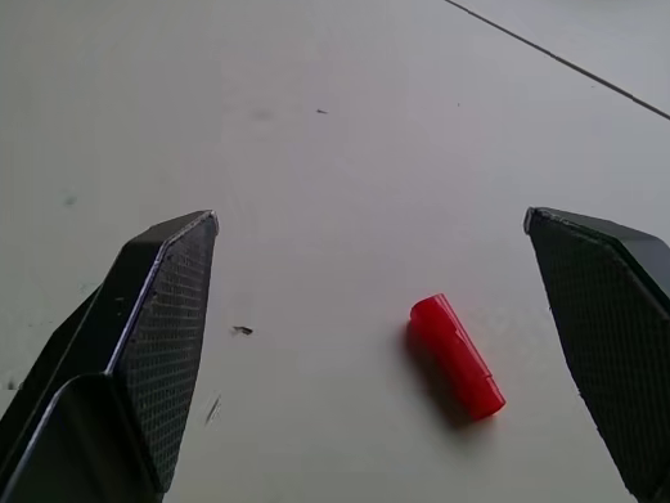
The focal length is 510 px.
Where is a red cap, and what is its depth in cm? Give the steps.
Pixel: (434, 319)
Edge pixels: (422, 302), (489, 414)
Size in pixels = √((489 - 422)² + (414 - 302)²) = 131 px
Real size ≈ 3.1 cm
Depth = focal length × real size / size in pixels = 510 × 3.1 / 131 = 12.1 cm
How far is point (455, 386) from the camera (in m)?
0.125
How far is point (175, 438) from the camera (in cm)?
7.3
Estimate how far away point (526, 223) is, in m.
0.103
